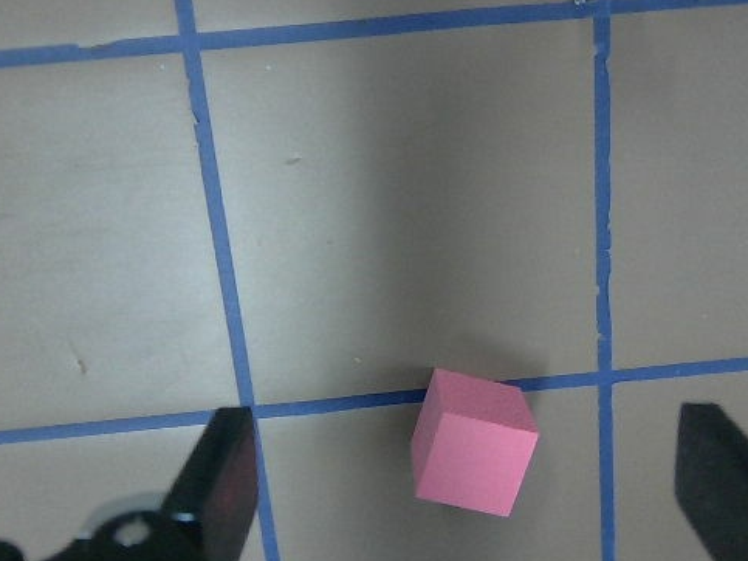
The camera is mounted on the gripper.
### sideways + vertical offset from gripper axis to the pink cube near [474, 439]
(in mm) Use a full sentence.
Aligning the claw with the pink cube near [474, 439] in the tool frame takes 19 millimetres right and 129 millimetres down.

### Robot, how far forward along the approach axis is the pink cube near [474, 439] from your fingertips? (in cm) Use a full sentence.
The forward offset of the pink cube near [474, 439] from the gripper's fingertips along the tool axis is 24.5 centimetres.

